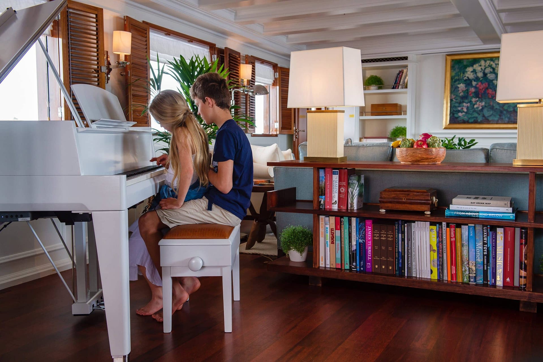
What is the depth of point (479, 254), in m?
2.61
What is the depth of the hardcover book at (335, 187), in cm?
296.3
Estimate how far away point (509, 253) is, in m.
2.54
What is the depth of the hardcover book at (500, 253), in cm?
256.1
